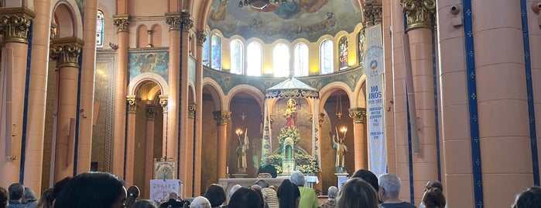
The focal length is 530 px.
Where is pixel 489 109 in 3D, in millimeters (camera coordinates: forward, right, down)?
(6098, 2526, 67)

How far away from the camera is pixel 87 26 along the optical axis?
598 inches

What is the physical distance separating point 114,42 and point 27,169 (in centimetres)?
1236

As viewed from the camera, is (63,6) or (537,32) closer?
(537,32)

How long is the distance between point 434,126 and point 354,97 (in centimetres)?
1859

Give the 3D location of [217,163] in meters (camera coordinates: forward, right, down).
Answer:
(30.36, -3.02, 3.40)

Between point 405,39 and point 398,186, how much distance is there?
14.0 feet

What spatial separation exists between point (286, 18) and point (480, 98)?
26.6 meters

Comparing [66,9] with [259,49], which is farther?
[259,49]

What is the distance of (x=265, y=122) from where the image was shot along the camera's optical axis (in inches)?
1138

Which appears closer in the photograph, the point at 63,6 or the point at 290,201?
the point at 290,201

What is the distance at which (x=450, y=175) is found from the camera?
21.4ft

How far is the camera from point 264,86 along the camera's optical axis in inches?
1268

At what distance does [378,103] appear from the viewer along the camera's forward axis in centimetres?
1370

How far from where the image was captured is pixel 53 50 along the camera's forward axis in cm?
1496

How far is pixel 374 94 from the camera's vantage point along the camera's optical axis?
543 inches

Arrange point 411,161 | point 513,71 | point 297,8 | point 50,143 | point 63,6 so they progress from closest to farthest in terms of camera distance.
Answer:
point 513,71 < point 411,161 < point 63,6 < point 50,143 < point 297,8

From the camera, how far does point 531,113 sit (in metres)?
6.14

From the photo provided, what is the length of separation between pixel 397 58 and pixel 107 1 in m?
15.7

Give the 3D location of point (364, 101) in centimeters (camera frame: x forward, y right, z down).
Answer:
(2897, 517, -15)

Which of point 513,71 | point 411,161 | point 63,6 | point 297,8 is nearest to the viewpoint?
point 513,71

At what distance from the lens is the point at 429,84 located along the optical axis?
1075 cm

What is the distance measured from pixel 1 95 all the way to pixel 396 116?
28.6ft
